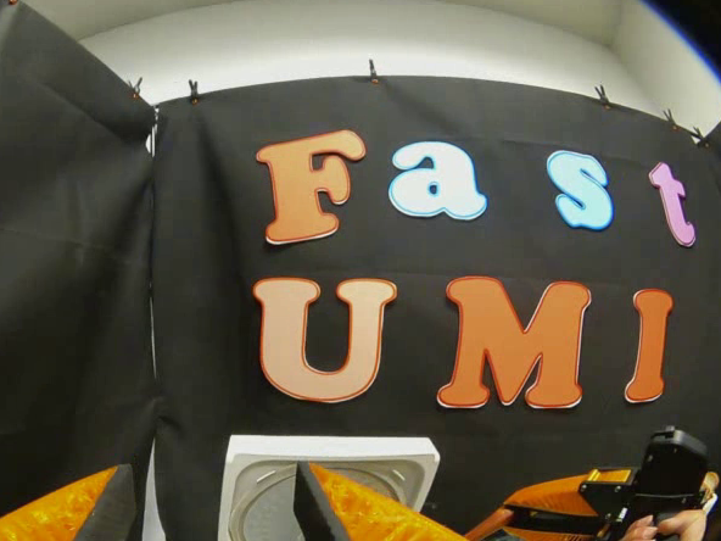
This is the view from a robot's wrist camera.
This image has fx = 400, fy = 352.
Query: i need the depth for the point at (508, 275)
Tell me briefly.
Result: Maybe 91.2 centimetres.
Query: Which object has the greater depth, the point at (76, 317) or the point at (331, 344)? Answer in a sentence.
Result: That's the point at (331, 344).
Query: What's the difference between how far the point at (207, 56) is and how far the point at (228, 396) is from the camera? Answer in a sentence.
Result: That's about 29.0 centimetres.
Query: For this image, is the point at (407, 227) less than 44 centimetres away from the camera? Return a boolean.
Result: false
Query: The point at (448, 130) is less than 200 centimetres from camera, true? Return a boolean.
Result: true
